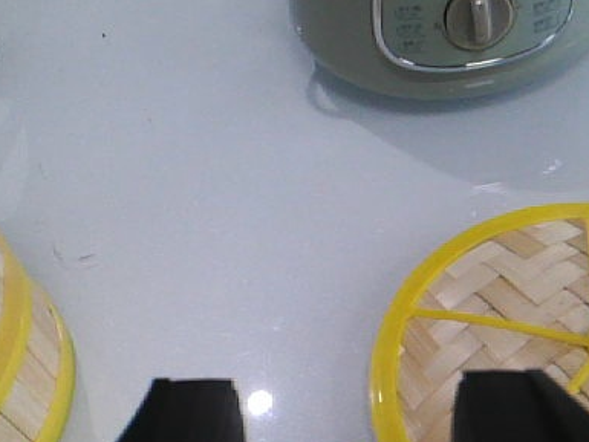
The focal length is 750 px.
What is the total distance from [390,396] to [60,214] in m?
0.283

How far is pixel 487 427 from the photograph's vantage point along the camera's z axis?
0.095 meters

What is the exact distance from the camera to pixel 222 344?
429 millimetres

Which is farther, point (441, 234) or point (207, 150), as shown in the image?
point (207, 150)

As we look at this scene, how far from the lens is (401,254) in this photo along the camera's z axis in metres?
0.449

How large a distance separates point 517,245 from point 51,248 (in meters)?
0.301

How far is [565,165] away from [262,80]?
244 millimetres

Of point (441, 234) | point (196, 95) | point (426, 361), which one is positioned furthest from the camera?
point (196, 95)

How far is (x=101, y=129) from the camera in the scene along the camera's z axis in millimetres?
591

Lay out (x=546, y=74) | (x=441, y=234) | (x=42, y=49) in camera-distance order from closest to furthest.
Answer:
(x=441, y=234), (x=546, y=74), (x=42, y=49)

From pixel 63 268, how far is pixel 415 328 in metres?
0.239

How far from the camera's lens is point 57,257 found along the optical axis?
503 mm

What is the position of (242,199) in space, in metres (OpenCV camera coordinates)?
(-0.035, -0.014, 0.507)

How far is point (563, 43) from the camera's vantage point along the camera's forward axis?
0.478 meters

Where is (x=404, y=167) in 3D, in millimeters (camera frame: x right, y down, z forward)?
(73, -36, 498)

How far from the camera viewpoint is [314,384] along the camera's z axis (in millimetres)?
400

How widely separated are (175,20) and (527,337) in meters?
0.455

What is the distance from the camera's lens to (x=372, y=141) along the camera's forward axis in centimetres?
52.2

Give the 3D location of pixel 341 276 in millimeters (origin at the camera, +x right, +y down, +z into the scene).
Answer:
(28, 33, 447)

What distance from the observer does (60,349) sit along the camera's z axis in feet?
1.394

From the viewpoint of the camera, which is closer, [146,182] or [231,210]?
[231,210]

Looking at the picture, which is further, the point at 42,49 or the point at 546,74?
the point at 42,49

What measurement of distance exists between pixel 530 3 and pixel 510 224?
134 mm
